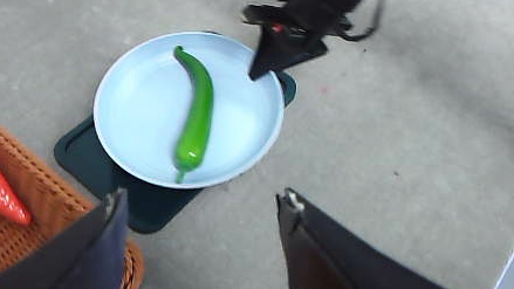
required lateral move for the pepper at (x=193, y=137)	left
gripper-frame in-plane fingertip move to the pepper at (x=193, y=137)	left: 1.1 cm and down: 16.5 cm
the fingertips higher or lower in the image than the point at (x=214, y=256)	higher
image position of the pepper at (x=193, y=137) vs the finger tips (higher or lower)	higher
